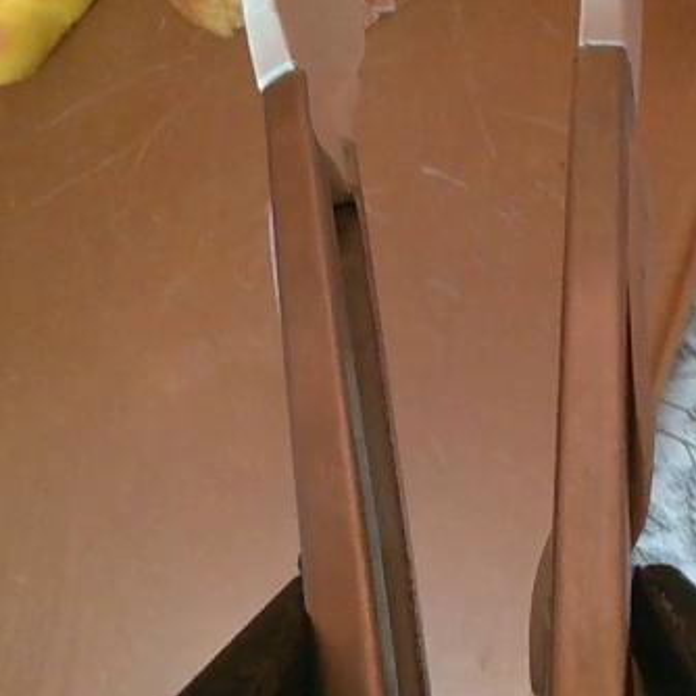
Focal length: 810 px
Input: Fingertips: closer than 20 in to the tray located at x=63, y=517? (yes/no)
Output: Yes.
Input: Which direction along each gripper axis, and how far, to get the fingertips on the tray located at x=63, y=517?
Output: 5.5 in to the left, 4.2 in down and 5.8 in forward.
